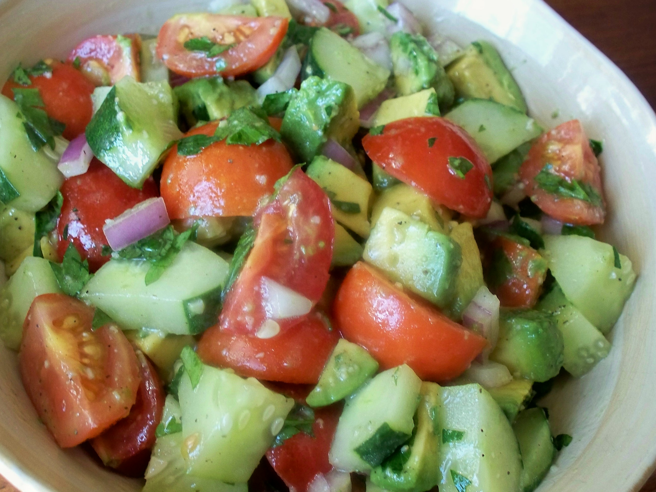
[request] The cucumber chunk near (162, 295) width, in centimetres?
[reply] 1.9 centimetres.
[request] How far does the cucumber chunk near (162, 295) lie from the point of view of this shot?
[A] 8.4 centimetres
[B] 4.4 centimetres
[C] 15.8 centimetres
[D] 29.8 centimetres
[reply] C
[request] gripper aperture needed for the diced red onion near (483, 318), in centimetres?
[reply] 0.8 centimetres.
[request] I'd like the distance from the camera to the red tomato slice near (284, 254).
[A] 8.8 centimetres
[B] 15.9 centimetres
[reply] B
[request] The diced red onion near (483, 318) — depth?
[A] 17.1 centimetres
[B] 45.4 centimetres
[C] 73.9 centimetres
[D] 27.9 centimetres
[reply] A
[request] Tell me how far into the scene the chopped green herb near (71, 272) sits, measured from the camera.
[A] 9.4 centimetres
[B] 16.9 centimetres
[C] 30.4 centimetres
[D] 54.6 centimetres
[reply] B
